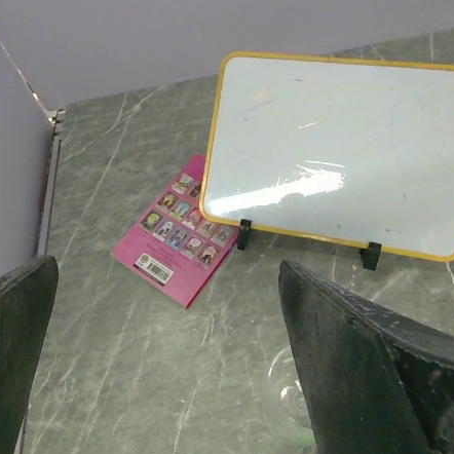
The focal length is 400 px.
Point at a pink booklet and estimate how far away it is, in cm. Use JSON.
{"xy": [175, 249], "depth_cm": 53.0}
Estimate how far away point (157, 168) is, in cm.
61.2
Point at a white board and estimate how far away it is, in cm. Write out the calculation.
Pixel: (352, 152)
Edges: (334, 242), (362, 61)
Size in pixels = √((362 − 334)² + (242 − 61)²) = 183 px
True size ≈ 20.9 cm
Distance = focal length × true size ÷ size in pixels = 400 × 20.9 ÷ 183 = 45.7 cm
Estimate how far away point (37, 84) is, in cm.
69.5
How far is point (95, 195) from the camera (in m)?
0.611
